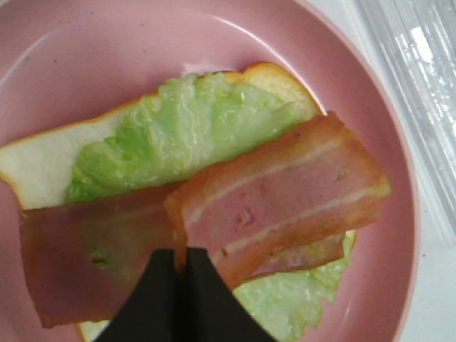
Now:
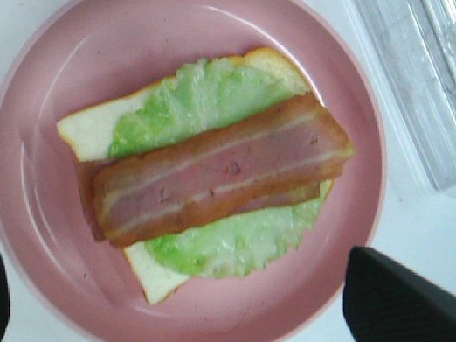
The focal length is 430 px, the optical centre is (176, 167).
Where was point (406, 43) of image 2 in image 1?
[421, 67]
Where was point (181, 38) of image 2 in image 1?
[162, 50]
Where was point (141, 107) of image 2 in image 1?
[113, 133]
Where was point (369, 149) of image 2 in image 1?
[397, 190]
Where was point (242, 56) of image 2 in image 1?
[241, 72]
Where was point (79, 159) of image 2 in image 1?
[24, 206]
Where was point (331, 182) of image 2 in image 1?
[354, 236]
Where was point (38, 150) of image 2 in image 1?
out of view
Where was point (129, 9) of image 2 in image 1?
[97, 7]
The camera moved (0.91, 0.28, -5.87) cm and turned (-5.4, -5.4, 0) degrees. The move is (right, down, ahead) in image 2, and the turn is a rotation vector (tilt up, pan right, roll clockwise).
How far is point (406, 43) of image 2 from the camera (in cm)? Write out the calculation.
In image 1: (421, 67)
Lens distortion: small
With the camera's turn undone = (421, 67) rotated by (5.4, 5.4, 0) degrees = (486, 15)
Shift in x = 486 - 406 = 80 px
Pixels from centre = 486 - 176 = 310 px
Depth = (focal length * move right - pixels from centre * move ahead) / shift = (430 * 0.91 - 310 * (-5.87)) / 80 = (391.3 - (-1819.7)) / 80 = 2211 / 80 = 27.6 cm
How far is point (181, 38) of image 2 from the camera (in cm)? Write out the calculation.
In image 1: (162, 50)
Lens distortion: small
With the camera's turn undone = (162, 50) rotated by (5.4, 5.4, 0) degrees = (203, 5)
Shift in y = 5 - 38 = -33 px
Pixels from centre = 5 - 167 = -162 px
Depth = (focal length * move down - pixels from centre * move ahead) / shift = (430 * 0.28 - (-162) * (-5.87)) / (-33) = (120.4 - 950.94) / (-33) = -830.54 / (-33) = 25.2 cm
